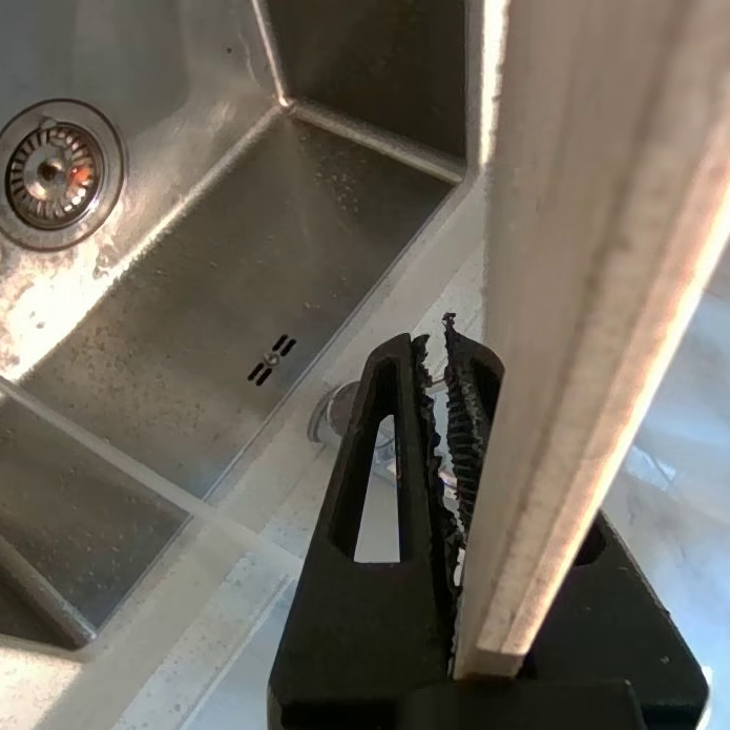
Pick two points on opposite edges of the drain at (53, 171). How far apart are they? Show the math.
Actual size ≈ 11.2 cm
Endpoints: (53, 100), (53, 249)
Size in pixels = 249 - 100 = 149 px
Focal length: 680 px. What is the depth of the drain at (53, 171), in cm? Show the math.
Distance from the camera = focal length · actual size / size in pixels = 680 · 11.2 / 149 = 51.1 cm
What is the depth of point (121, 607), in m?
0.48
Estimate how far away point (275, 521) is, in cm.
55.4
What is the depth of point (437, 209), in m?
0.61
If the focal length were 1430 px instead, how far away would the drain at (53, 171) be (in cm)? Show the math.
Distance from the camera = focal length · actual size / size in pixels = 1430 · 11.2 / 149 = 107.5 cm
